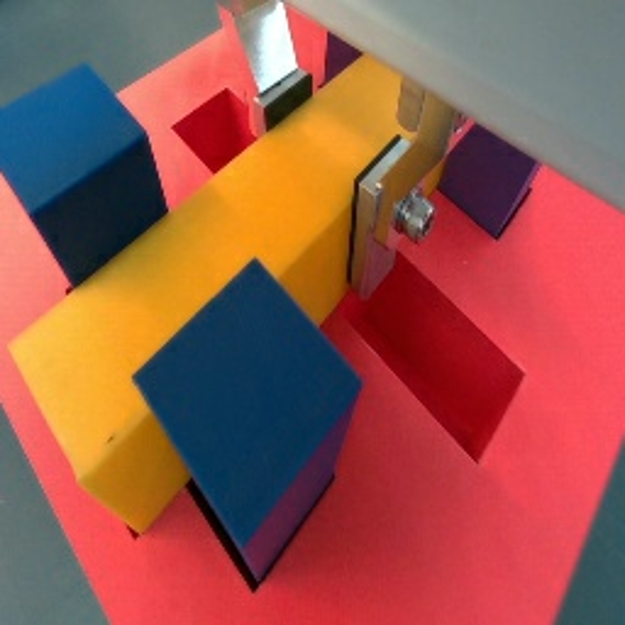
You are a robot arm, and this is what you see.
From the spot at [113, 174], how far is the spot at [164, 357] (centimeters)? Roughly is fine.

I get 4 centimetres.

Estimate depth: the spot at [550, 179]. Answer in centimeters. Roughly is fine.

17 centimetres or so.

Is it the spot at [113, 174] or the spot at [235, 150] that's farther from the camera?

The spot at [235, 150] is the more distant one.

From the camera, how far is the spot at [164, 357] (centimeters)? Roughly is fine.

Close to 7 centimetres.

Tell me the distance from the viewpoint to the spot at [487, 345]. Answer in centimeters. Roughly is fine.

It's roughly 14 centimetres from the lens.

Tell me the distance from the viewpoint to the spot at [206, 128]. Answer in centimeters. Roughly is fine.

19 centimetres.

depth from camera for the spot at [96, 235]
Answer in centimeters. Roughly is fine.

The depth is 10 centimetres.

